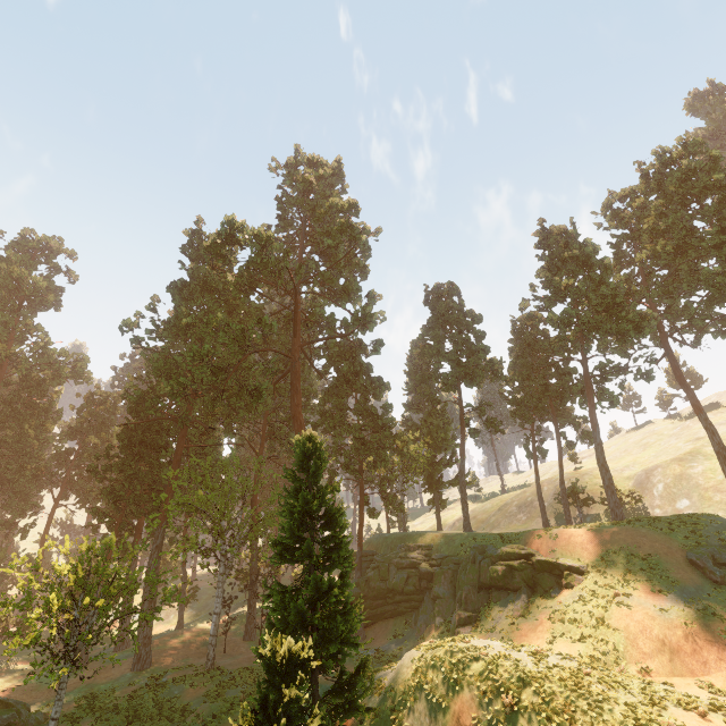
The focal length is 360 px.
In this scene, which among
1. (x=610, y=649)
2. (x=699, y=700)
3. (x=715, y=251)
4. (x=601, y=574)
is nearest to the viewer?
(x=699, y=700)

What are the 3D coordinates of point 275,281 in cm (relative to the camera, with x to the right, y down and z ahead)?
(-992, -915, 4097)

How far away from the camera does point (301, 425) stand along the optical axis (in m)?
31.0

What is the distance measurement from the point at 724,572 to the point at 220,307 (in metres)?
43.3

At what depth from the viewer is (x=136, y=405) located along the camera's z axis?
38375mm

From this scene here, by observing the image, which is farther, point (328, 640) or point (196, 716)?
point (196, 716)

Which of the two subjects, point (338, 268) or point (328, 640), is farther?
point (338, 268)

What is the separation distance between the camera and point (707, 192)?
33562 mm

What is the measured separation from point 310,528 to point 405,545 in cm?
2390

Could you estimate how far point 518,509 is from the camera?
52375 millimetres

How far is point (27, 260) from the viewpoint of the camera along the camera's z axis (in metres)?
56.1

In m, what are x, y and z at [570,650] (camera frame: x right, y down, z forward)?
(11.32, 15.72, 19.84)

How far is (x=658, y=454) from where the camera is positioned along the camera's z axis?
50031 millimetres

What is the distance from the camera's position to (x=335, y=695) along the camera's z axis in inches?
589

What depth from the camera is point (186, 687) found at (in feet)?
83.4

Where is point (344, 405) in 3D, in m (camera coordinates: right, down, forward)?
(-1.99, 4.52, 38.59)

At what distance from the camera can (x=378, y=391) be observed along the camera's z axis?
38.7 metres

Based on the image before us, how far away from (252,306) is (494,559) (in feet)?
111

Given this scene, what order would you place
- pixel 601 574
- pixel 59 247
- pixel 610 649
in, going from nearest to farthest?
1. pixel 610 649
2. pixel 601 574
3. pixel 59 247

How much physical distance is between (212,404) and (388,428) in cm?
1679

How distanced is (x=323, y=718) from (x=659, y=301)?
4627cm

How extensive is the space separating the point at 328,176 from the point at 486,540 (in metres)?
43.3
